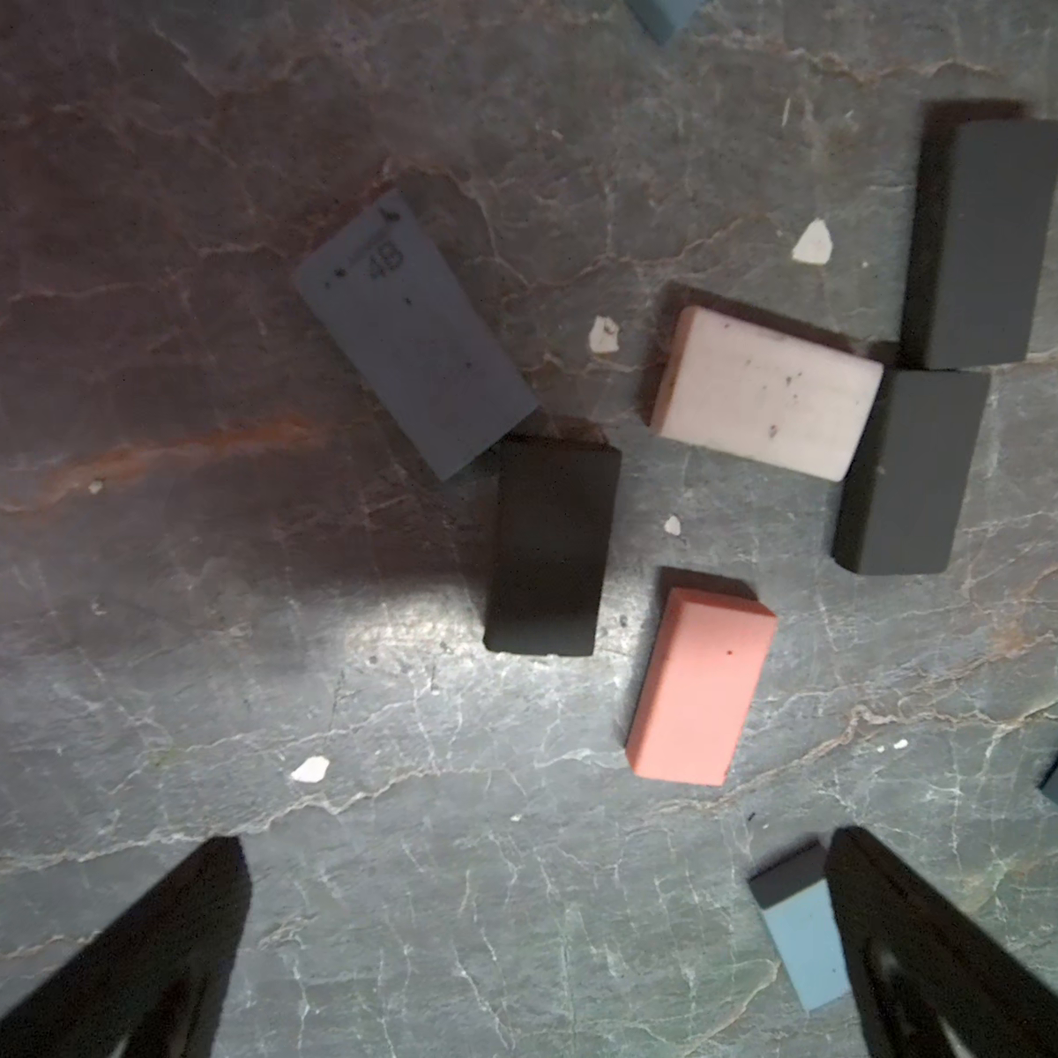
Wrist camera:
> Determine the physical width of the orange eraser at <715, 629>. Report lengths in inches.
1.1
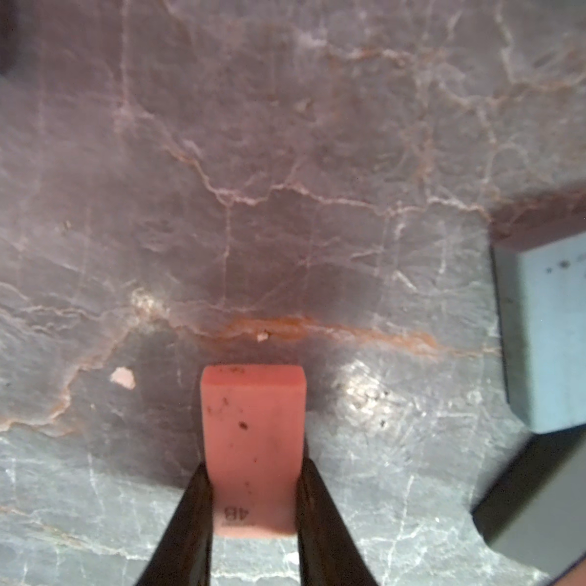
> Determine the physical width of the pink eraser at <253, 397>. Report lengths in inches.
0.9
